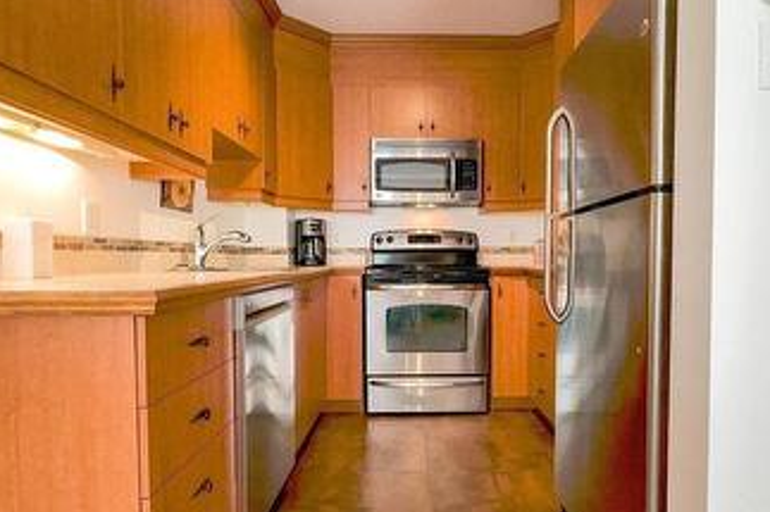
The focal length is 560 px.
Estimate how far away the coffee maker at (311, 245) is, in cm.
354.7
